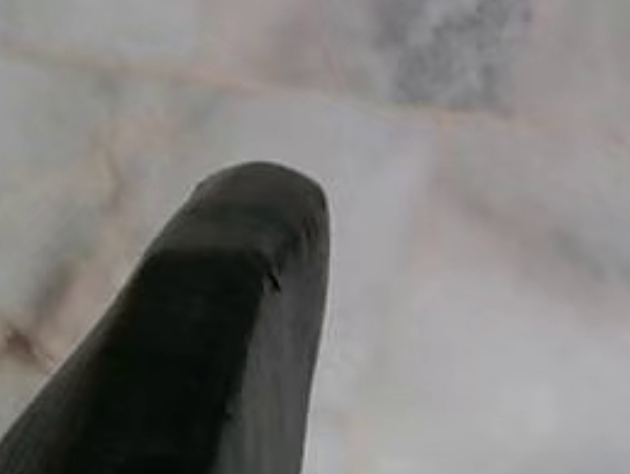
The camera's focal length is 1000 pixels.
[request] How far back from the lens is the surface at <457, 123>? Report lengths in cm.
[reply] Somewhere near 65.5 cm.
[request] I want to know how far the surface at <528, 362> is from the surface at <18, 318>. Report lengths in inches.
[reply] About 15.4 in.
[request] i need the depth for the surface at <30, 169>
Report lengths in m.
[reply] About 0.767 m from the camera.
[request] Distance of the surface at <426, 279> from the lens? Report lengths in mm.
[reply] Approximately 696 mm.
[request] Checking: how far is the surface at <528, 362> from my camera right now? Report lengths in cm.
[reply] 69.1 cm or so.
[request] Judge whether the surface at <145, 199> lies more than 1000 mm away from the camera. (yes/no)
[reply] No.
